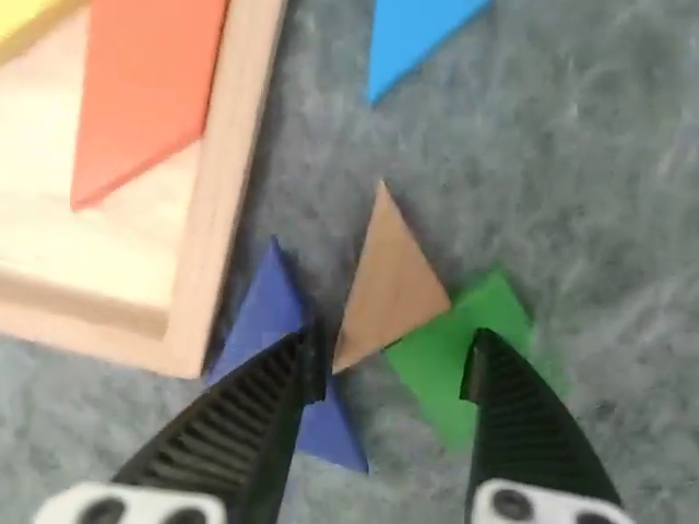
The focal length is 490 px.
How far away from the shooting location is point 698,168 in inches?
4.59

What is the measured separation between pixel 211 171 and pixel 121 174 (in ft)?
0.06

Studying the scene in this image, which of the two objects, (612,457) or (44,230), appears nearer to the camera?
(44,230)

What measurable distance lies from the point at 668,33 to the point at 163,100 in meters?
0.11

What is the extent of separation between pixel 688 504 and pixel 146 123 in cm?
18.1

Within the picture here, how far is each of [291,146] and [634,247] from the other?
0.287 feet

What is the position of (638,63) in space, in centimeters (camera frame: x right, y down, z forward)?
(6.6, -4.3, 11.1)

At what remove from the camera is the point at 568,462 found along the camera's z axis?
8.2cm

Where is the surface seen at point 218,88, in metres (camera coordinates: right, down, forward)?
(-0.026, -0.035, 0.104)

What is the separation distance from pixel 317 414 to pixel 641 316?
0.09m

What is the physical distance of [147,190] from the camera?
117 mm

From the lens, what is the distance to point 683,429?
138mm

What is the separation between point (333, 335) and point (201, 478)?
0.192 ft

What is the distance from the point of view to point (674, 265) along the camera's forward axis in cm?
12.4

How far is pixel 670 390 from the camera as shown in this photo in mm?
134

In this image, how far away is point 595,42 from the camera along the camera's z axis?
110 millimetres

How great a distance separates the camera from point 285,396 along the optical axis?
99mm

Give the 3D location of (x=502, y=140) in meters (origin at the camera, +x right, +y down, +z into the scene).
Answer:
(0.037, -0.027, 0.116)

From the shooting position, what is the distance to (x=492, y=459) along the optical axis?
0.08 metres

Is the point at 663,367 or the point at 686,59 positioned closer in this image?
the point at 686,59
